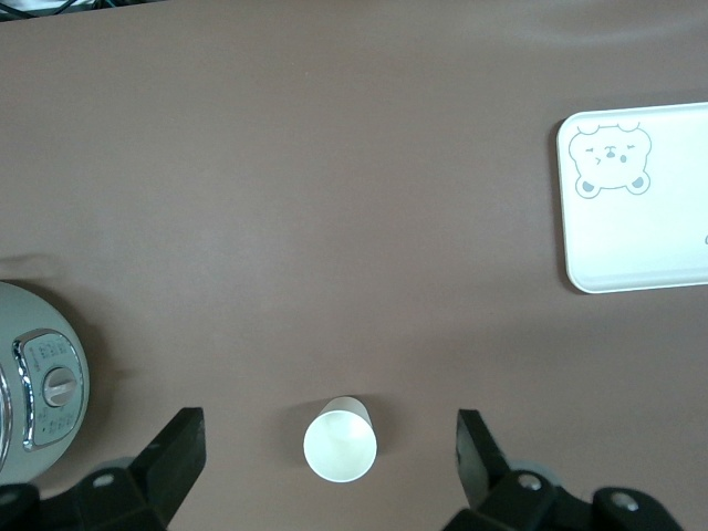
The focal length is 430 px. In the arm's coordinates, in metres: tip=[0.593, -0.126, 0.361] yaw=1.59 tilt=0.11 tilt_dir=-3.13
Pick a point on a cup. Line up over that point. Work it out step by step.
Cup: at (340, 437)
Where the gripper would land: (350, 327)
Error right in the picture ≈ -0.010 m
Error up in the picture ≈ -0.109 m
Picture right, in the arm's axes = (cos(yaw), sin(yaw)) = (cos(1.59), sin(1.59)) = (-0.019, 1.000)
Picture up, in the arm's axes = (-sin(yaw), cos(yaw)) = (-1.000, -0.019)
Move = error right × picture right + error up × picture up = -0.010 × (-0.019, 1.000) + (-0.109) × (-1.000, -0.019) = (0.109, -0.008) m
Goal = tip + move = (0.593, -0.126) + (0.109, -0.008) = (0.702, -0.134) m
Length of the move = √(0.109² + (-0.008)²) = 0.109 m
Lined up already (within 0.02 m)? 0.109 ≥ 0.02, so no
